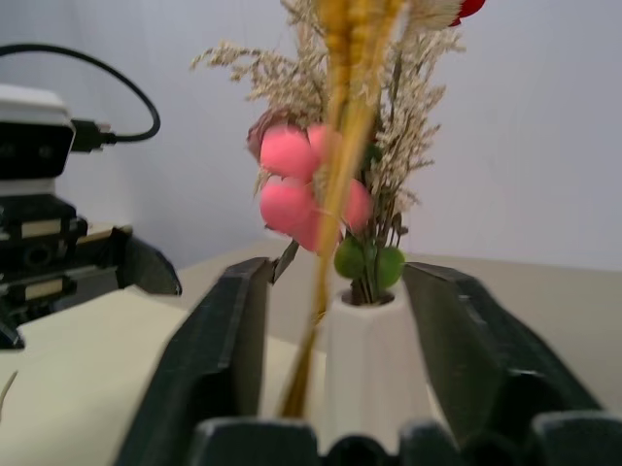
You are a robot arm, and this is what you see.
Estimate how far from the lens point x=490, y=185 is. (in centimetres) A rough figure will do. 65
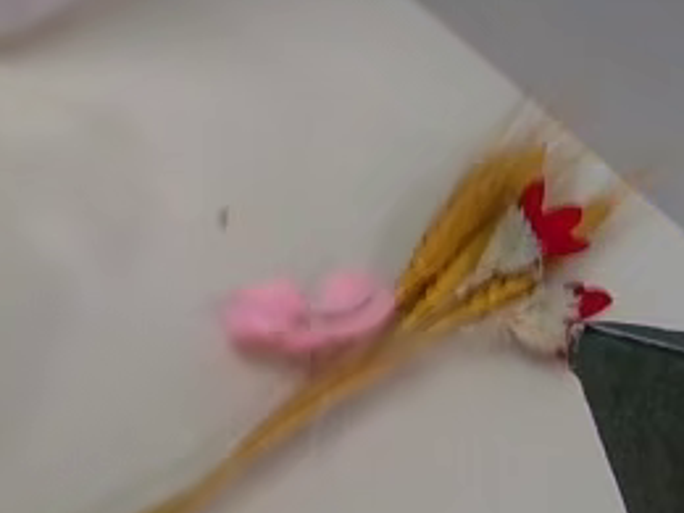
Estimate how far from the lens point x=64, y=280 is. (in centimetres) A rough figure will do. 26
